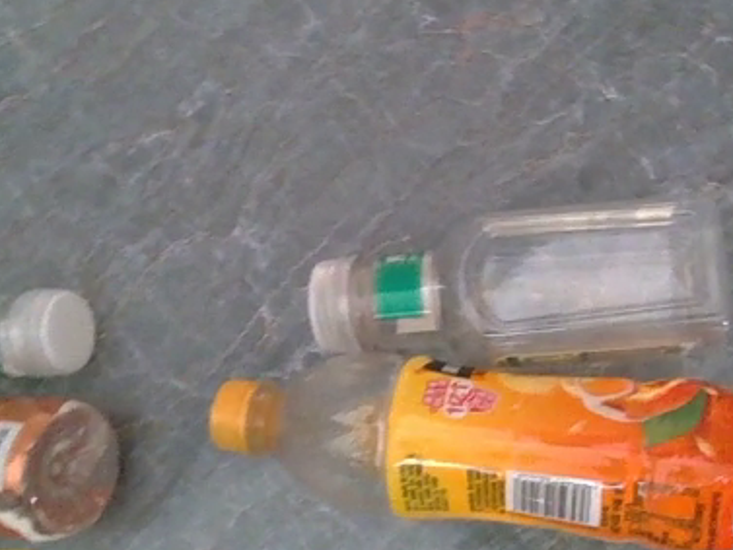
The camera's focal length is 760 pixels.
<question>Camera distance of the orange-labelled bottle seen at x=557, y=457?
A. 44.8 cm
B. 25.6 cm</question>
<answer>B</answer>
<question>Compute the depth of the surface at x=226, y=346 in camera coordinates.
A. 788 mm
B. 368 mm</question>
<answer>B</answer>
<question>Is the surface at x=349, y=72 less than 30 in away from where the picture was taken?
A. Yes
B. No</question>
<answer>A</answer>
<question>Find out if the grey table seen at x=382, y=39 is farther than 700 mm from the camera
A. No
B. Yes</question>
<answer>A</answer>
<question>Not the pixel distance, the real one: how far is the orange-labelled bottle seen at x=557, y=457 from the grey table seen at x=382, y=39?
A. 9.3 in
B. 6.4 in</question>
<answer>A</answer>
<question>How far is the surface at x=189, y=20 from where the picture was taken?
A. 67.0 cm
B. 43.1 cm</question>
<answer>B</answer>
